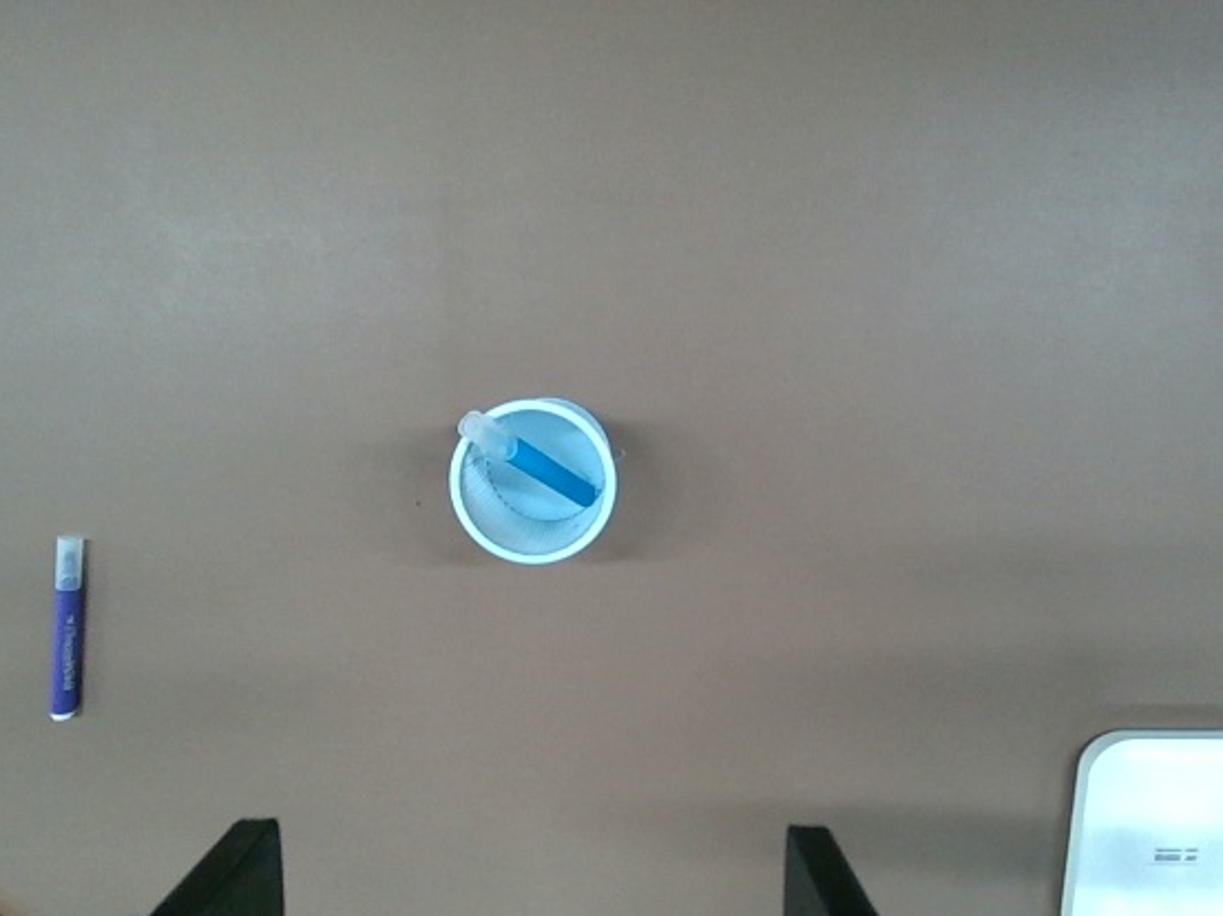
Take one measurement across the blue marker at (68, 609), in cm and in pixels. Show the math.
Real size ≈ 12.9 cm
Edge pixels: (65, 718), (71, 536)
Size in pixels = √((71 - 65)² + (718 - 536)²) = 182 px
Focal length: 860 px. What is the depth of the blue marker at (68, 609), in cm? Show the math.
Depth = focal length × real size / size in pixels = 860 × 12.9 / 182 = 61.0 cm
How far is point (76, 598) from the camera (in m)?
0.583
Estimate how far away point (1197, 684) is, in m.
0.570
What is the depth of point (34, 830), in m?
0.625
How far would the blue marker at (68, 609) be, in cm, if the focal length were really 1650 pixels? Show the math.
Depth = focal length × real size / size in pixels = 1650 × 12.9 / 182 = 117.0 cm
